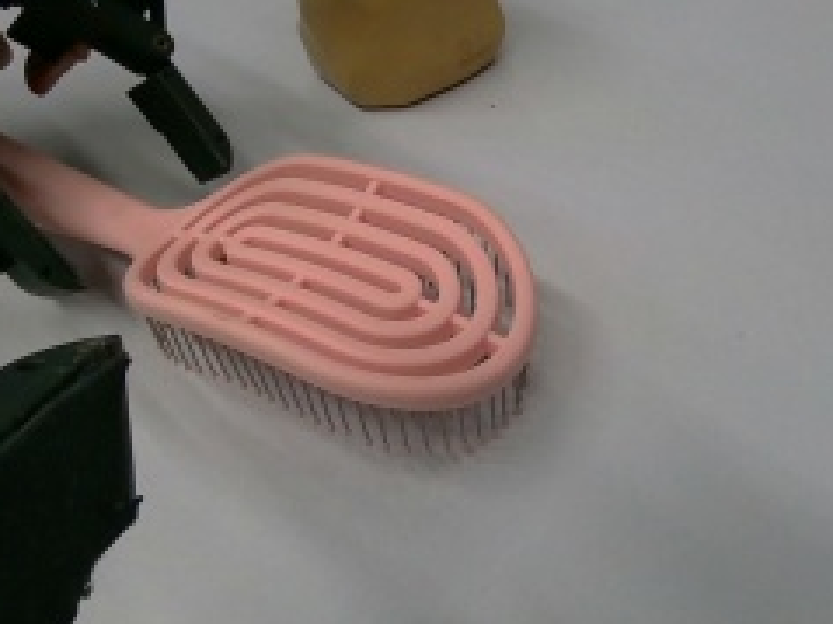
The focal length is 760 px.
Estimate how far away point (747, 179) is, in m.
0.254
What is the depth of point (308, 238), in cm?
20.8
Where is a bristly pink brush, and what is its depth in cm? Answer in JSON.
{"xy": [332, 287], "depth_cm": 19.3}
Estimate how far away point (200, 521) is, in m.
0.190
